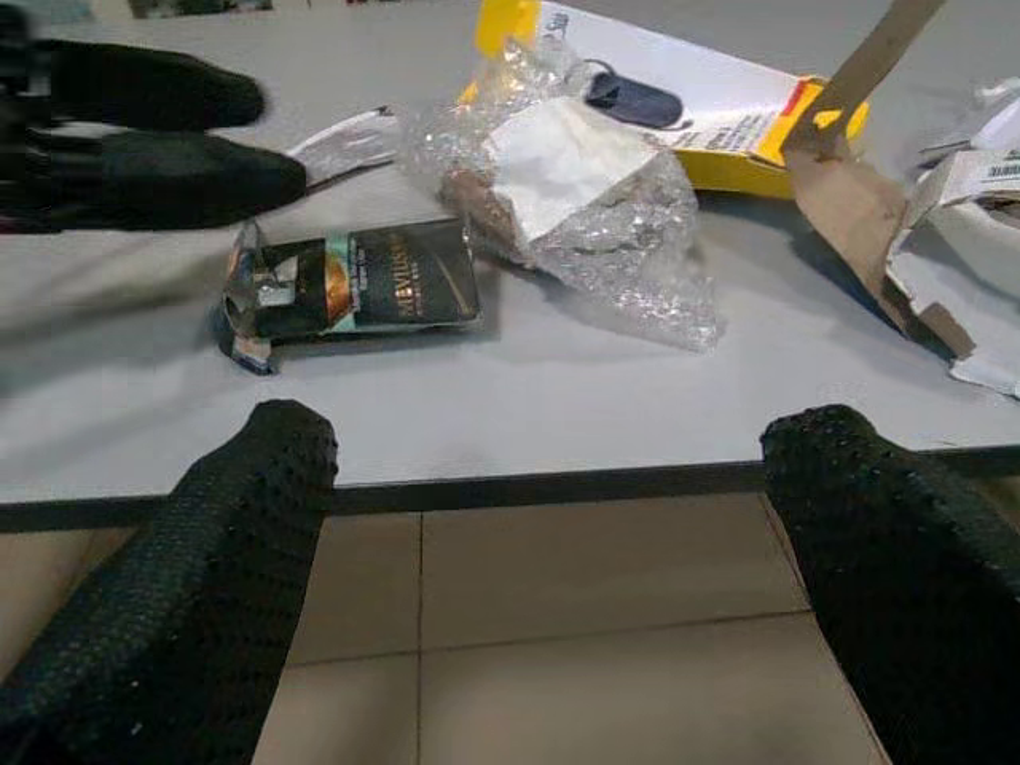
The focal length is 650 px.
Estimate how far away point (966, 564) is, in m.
0.062
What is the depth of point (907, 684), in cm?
6.9
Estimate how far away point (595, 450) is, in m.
0.208
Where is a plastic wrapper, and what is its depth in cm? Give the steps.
Location: (590, 206)
Endpoints: (473, 87), (714, 344)
Span in the image = sqrt((714 - 473)**2 + (344 - 87)**2) = 352 px
Real span ~ 14.1 cm
Distance from the camera = focal length * real span / span in the image = 650 * 14.1 / 352 = 26.0 cm
